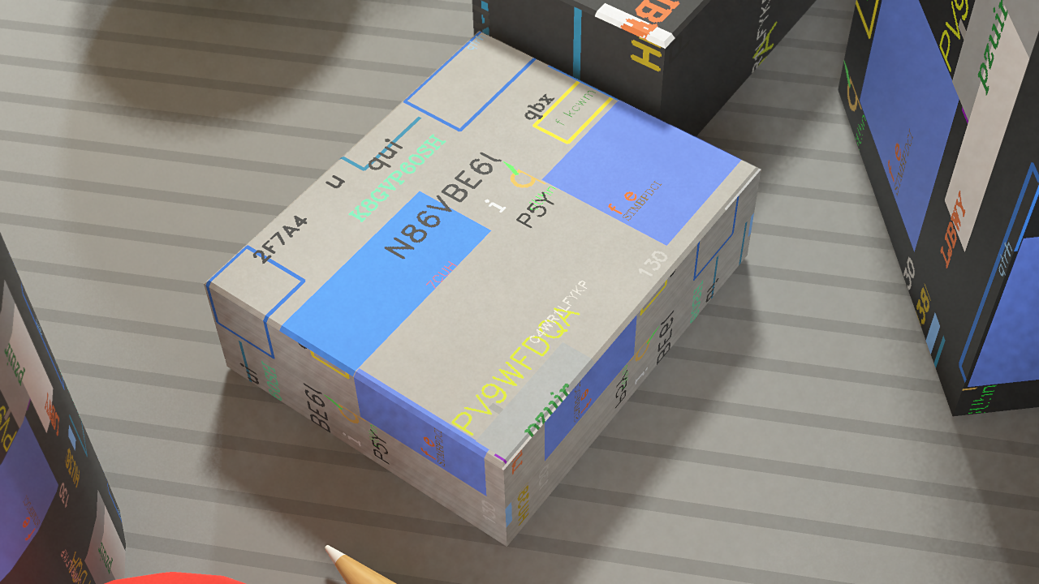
The distance separating the box seen at (486, 278) and the surface at (1017, 339) is roughly 9.6 centimeters.
The box seen at (486, 278) appears at a camera distance of 28.2 centimeters.
The camera is separated from the surface at (97, 446) by 29.3 centimeters.
The estimated distance from the surface at (1016, 257) to the surface at (97, 446) is 17.1 centimeters.
Measured in 3D, the distance from the surface at (780, 271) to the surface at (912, 7) is 6.0 centimeters.
From the lens, the surface at (780, 271) is about 31.7 centimeters away.
